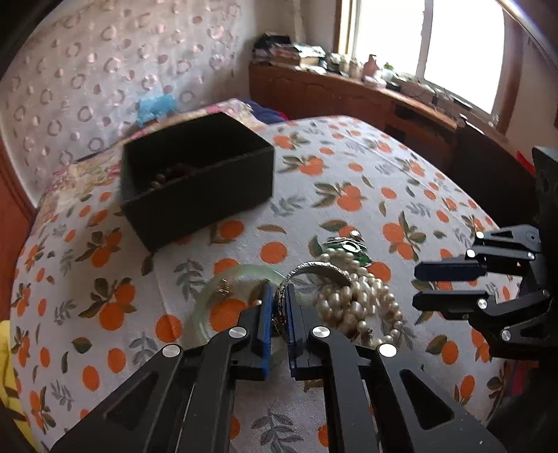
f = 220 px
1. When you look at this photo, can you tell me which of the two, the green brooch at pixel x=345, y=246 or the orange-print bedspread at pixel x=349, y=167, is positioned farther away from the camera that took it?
the orange-print bedspread
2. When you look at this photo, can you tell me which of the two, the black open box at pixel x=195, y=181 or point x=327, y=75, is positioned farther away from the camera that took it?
point x=327, y=75
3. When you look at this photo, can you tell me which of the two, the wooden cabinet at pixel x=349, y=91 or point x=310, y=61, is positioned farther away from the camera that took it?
point x=310, y=61
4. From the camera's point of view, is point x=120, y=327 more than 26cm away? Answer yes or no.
no
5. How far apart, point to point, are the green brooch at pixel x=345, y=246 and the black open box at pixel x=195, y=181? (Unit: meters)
0.13m
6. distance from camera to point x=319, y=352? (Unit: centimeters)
7cm
